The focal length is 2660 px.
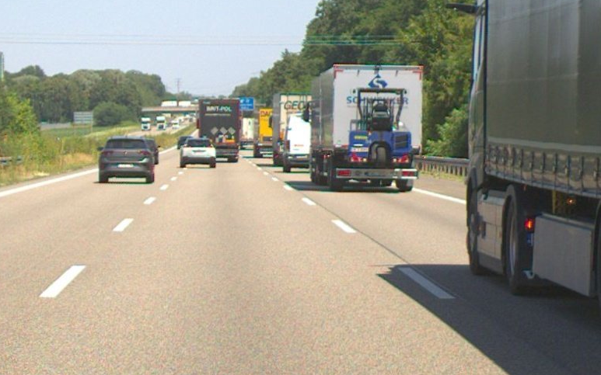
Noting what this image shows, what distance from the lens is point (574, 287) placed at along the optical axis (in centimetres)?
2396

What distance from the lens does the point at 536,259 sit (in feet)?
83.6

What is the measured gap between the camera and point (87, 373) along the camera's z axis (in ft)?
57.1

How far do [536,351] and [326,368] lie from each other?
7.92 ft

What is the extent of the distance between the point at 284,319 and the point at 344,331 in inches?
64.6

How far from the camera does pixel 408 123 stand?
73.9 meters

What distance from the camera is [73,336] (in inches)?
814

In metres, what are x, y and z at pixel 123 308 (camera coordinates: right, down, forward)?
(-1.61, 1.09, 24.13)

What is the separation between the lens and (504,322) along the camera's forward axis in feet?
74.5

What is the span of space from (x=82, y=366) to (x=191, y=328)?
3779 millimetres

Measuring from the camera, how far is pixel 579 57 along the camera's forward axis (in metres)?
22.7

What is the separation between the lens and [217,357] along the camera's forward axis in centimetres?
1887

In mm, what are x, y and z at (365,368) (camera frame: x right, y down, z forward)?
(443, 1219, 18092)

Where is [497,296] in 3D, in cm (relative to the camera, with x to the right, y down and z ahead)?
(194, 107, 2625)

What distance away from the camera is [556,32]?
80.2 ft
